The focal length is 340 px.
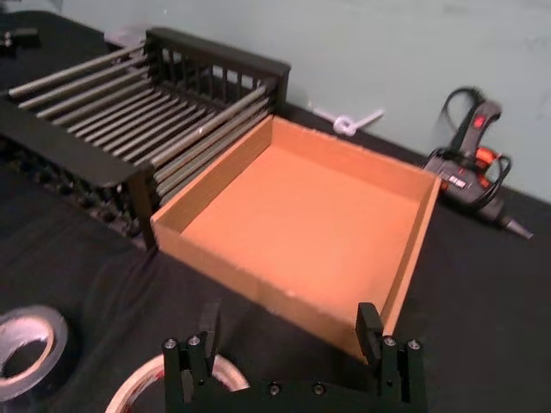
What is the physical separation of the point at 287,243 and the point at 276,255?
0.017 m

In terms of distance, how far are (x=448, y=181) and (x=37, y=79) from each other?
23.43 inches

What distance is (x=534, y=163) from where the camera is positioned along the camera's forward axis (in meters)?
0.367

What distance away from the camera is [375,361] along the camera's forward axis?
0.494 ft

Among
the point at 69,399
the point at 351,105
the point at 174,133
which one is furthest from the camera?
the point at 351,105

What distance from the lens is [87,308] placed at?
256 millimetres

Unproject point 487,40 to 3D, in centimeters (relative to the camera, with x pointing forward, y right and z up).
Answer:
(32.9, 20.6, 16.7)

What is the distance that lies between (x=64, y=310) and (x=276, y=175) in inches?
9.25

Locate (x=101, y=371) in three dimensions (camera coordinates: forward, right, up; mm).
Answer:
(224, -118, -107)

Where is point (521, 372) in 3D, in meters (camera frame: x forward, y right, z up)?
(0.241, 0.175, -0.116)

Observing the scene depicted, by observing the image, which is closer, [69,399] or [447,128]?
[69,399]

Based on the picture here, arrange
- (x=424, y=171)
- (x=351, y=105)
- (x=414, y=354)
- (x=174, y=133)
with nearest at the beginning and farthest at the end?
(x=414, y=354) → (x=424, y=171) → (x=174, y=133) → (x=351, y=105)

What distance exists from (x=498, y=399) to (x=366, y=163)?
0.234m

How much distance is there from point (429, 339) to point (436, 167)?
0.581 feet

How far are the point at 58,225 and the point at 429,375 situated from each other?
1.099ft

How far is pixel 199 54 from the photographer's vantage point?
418 millimetres

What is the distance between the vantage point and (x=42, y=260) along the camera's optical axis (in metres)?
0.284

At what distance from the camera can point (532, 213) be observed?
0.362 metres

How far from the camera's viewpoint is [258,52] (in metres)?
0.490

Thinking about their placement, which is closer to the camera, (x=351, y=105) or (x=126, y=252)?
(x=126, y=252)

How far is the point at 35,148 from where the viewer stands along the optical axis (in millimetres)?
253

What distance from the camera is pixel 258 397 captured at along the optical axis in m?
0.116

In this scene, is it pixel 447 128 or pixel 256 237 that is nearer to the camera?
pixel 256 237
